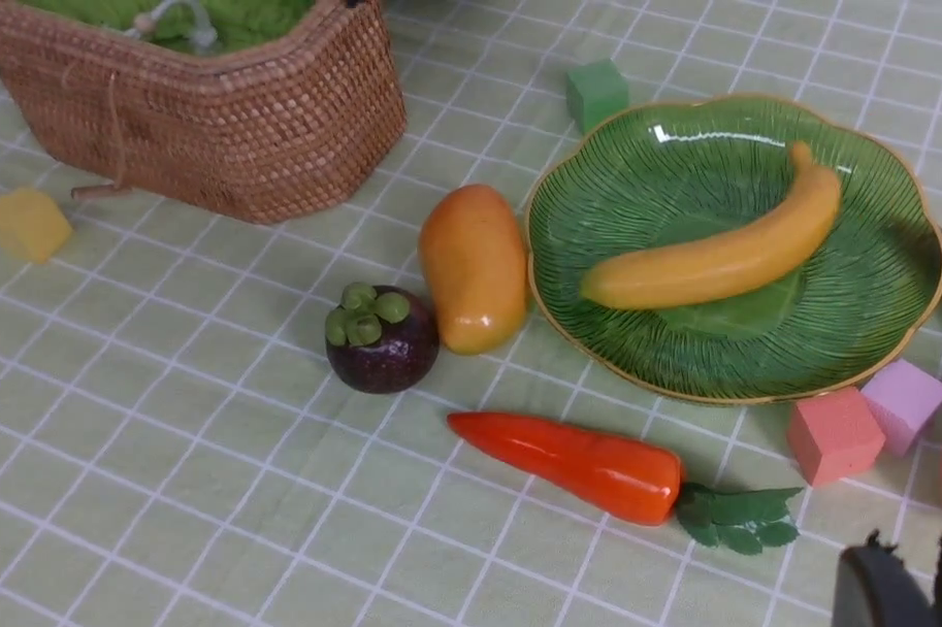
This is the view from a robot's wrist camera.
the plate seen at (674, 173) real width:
25 cm.
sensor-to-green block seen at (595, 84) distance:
67 cm.
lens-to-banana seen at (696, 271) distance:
54 cm.
